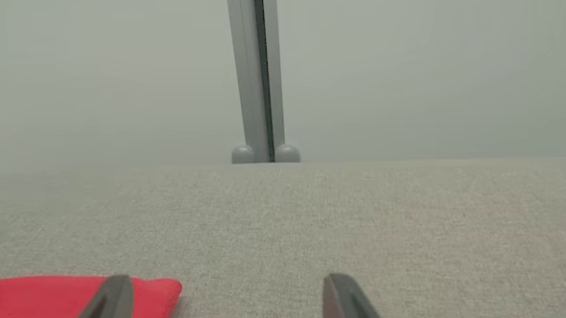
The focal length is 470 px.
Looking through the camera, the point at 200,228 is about 34.4 cm away.
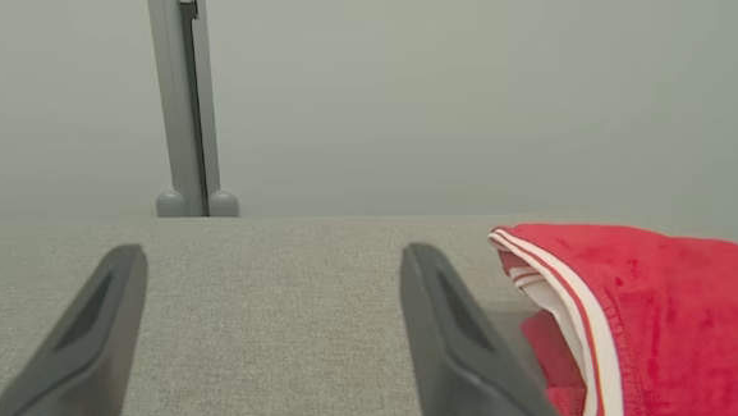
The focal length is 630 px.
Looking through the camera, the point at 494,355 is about 9.1 cm away.
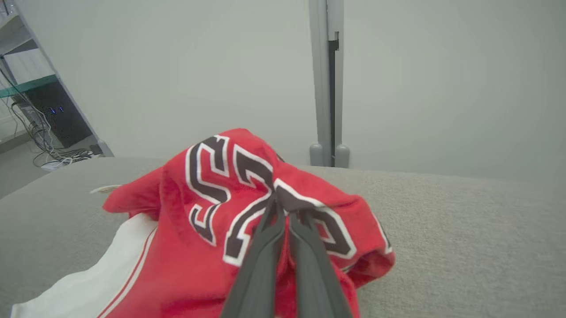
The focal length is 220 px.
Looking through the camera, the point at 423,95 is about 46.3 cm away.
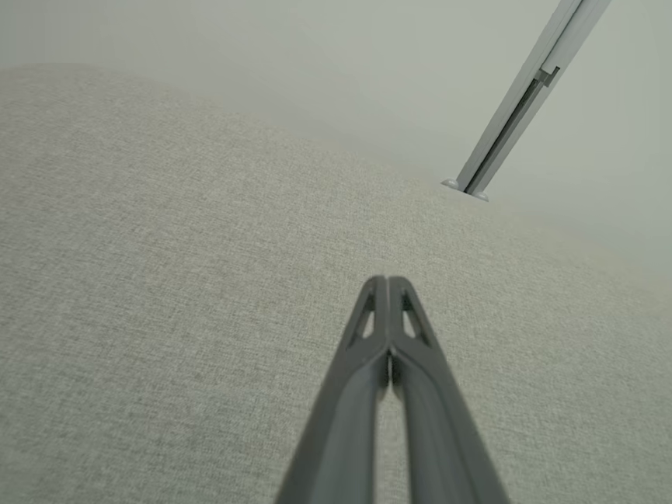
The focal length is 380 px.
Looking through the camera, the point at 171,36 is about 69.9 cm away.
